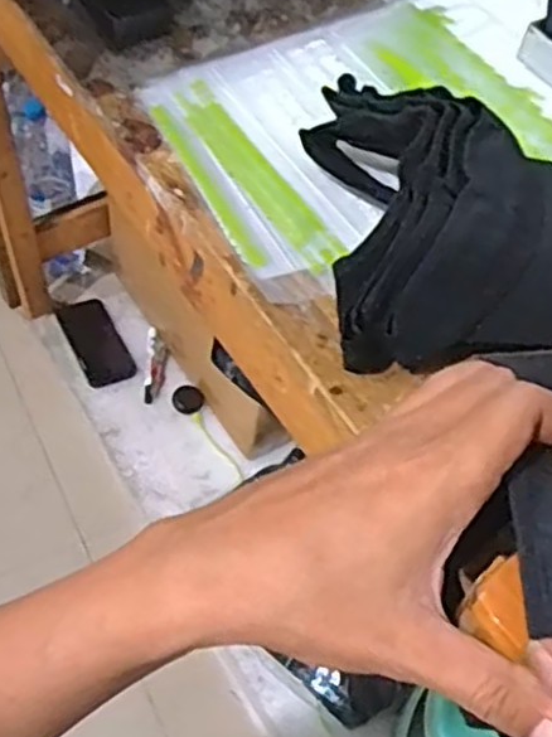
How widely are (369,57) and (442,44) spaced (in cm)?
6.2

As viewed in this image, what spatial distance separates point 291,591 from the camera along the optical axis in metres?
0.292

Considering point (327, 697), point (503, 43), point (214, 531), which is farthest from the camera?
point (327, 697)

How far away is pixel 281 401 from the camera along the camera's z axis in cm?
61.7

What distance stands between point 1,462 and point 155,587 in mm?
1042

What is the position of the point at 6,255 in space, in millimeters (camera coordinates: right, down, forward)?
(-437, -184, 1383)

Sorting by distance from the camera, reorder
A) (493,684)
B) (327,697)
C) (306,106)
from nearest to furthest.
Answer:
(493,684), (306,106), (327,697)

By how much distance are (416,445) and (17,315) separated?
1.219 metres

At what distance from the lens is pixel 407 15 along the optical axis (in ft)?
2.461

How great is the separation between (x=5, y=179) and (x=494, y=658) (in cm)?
106.9

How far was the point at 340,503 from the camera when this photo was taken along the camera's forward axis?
0.303 m

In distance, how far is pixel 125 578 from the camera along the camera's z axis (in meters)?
0.314

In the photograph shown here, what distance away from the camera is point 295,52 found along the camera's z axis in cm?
71.0

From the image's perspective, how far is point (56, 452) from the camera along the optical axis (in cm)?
127.9

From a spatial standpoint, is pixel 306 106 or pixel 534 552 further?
pixel 306 106

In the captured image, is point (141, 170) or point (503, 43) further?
point (503, 43)

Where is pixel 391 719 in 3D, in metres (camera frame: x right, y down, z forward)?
(0.144, 0.437, 1.042)

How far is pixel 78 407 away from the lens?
51.79 inches

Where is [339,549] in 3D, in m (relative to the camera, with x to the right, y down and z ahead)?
(0.022, 0.063, 0.295)

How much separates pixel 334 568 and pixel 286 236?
33.9 cm

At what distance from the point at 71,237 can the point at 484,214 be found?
96.8 centimetres

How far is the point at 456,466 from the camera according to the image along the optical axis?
0.991ft

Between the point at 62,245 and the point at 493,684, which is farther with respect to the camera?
the point at 62,245
